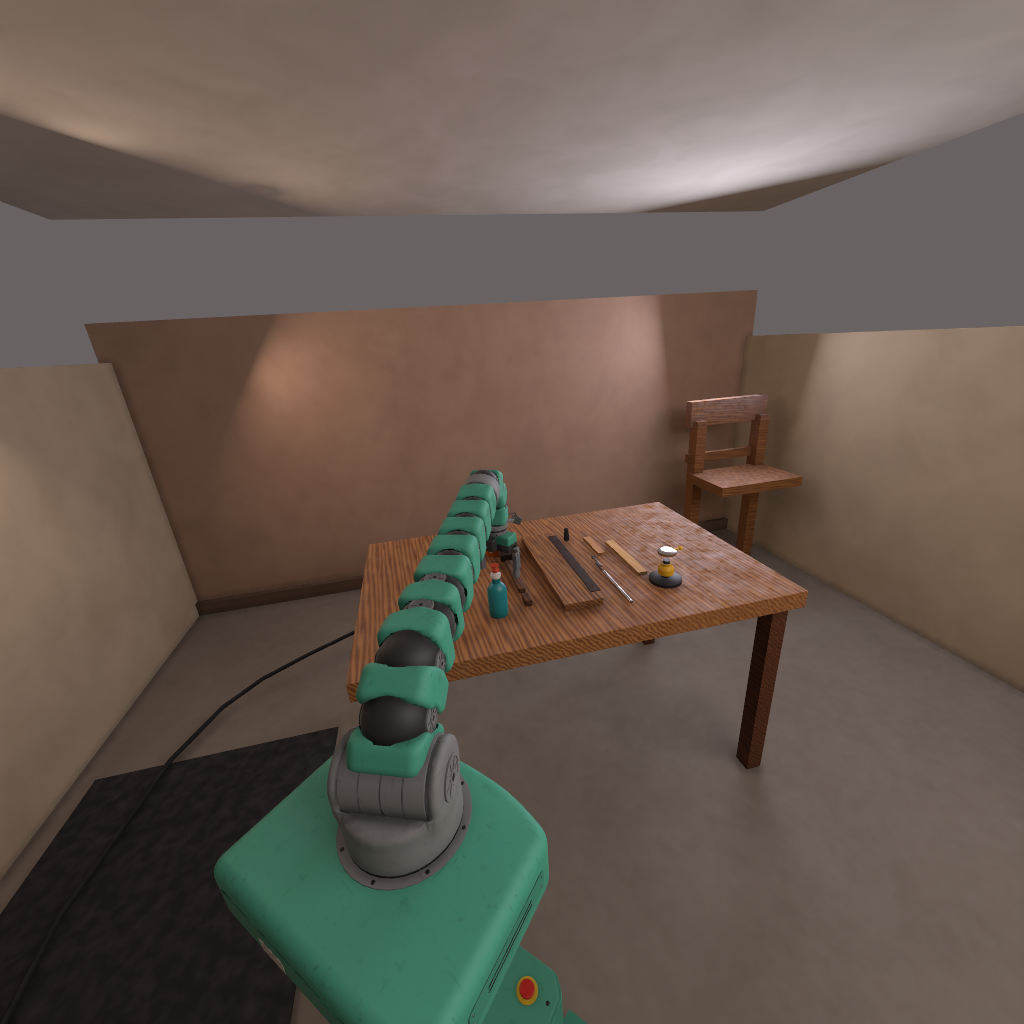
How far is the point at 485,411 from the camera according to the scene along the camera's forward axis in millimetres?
3001

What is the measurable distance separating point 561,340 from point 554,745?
237.3cm

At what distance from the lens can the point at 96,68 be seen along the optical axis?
1131mm

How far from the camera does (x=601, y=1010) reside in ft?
3.679

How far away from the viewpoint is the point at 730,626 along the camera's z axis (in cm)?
252.3

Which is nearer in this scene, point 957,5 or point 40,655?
point 957,5

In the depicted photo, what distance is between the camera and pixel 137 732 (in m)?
2.068

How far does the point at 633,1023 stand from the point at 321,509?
274.6 centimetres

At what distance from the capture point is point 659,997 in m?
1.137

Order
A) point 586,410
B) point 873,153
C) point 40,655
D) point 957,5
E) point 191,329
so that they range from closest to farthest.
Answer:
1. point 957,5
2. point 40,655
3. point 873,153
4. point 191,329
5. point 586,410

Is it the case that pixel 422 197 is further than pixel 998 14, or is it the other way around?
pixel 422 197

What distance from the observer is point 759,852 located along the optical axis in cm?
143.4

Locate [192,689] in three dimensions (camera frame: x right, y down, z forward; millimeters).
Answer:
(-1649, 916, 2317)

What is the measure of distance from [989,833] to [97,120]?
11.738ft

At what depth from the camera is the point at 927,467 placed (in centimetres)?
220.5

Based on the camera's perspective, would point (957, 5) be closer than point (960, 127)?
Yes

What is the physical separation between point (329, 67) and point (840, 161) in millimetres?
2339

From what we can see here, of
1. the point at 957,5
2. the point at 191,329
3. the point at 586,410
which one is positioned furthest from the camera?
the point at 586,410

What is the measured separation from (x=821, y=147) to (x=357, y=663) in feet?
9.147

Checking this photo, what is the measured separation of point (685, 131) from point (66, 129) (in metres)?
2.100

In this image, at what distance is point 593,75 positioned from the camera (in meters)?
1.307

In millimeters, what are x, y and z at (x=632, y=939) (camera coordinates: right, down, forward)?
(335, 1189, 1249)

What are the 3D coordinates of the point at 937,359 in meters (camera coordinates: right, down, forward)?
(1.991, -0.714, 2.101)
